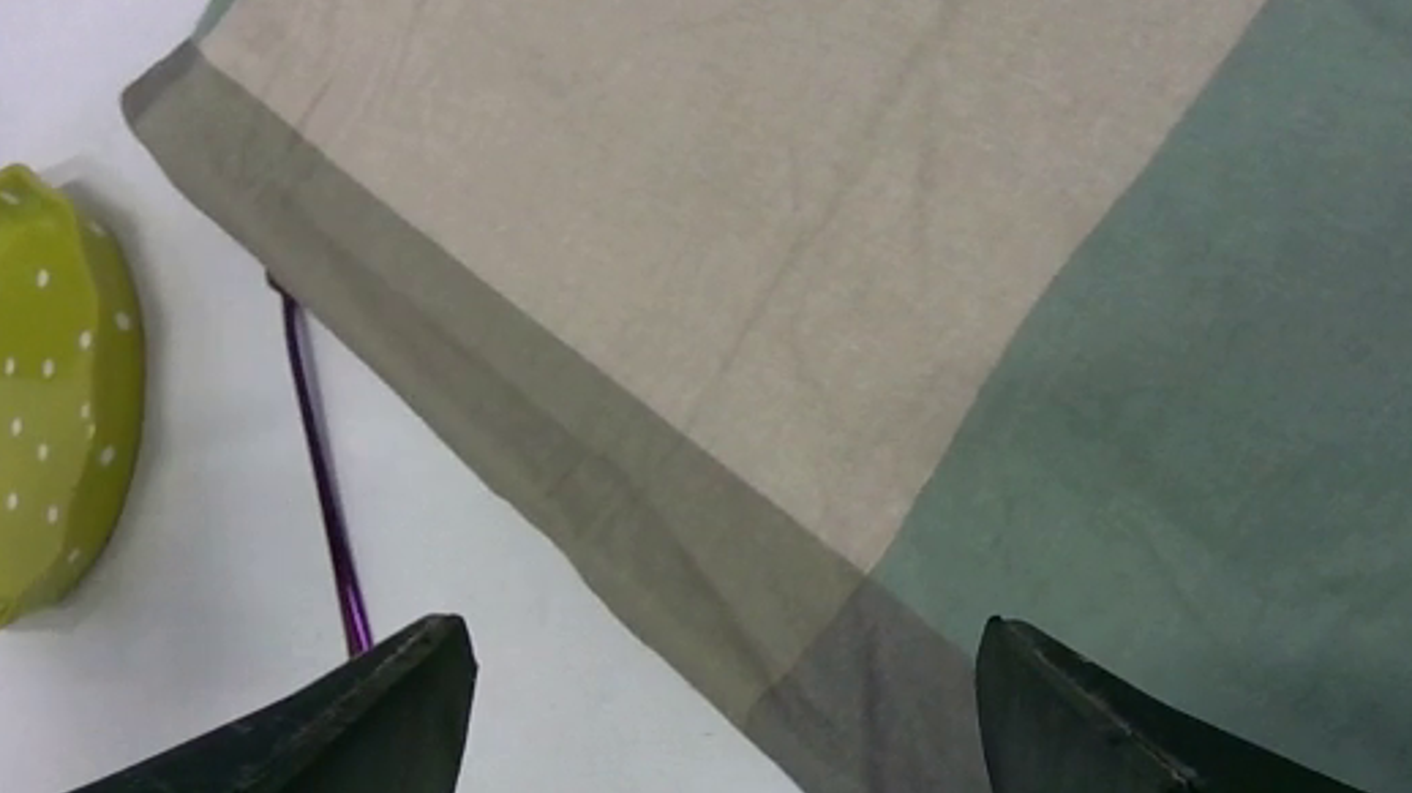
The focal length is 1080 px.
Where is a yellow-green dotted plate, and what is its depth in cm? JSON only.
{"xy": [14, 358], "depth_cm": 45.8}
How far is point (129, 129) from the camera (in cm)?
39.3
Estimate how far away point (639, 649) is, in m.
0.280
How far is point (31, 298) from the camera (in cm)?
45.2
